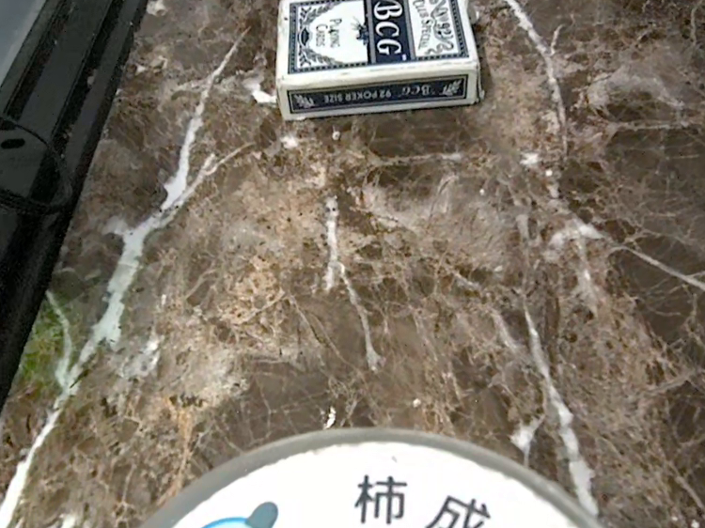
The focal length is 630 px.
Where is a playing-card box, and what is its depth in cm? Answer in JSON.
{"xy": [377, 48], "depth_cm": 28.2}
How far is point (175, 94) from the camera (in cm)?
30.6
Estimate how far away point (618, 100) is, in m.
0.282
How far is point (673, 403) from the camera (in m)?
0.199
